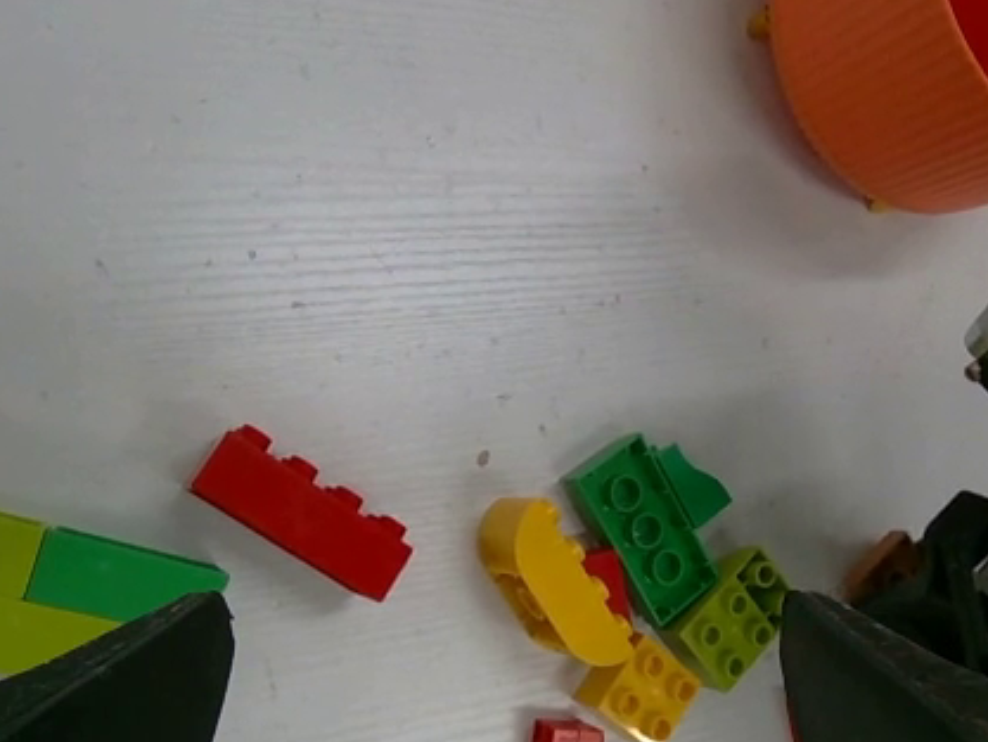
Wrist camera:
<question>Hey, how wide's the green brick @ column 626, row 499? No need to be exact. Spell it out.</question>
<answer>Three centimetres</answer>
<question>Say the depth of the green brick @ column 626, row 499. No need to be exact. Spell it out.</question>
<answer>Thirty-three centimetres</answer>
